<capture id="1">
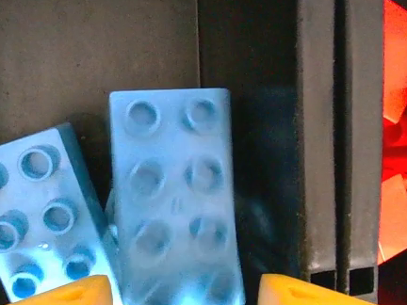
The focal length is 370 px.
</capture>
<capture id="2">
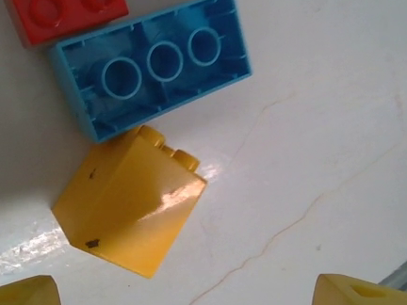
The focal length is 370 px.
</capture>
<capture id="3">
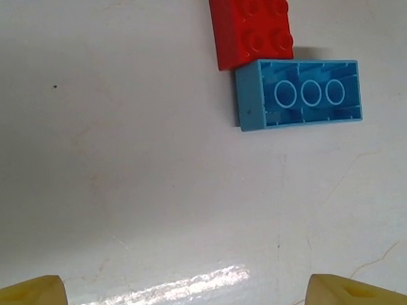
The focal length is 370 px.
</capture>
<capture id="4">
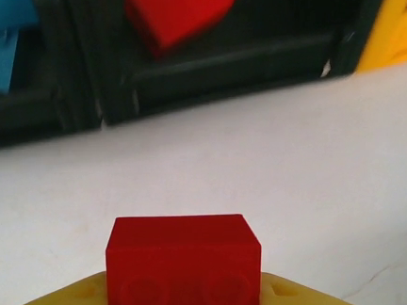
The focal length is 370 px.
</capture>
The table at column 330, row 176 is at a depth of 0.211 m.
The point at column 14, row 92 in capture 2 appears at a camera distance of 0.118 m.
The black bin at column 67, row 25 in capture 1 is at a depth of 0.138 m.
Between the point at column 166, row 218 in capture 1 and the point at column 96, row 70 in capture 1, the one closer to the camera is the point at column 166, row 218 in capture 1.
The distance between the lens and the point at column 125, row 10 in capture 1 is 0.143 m.
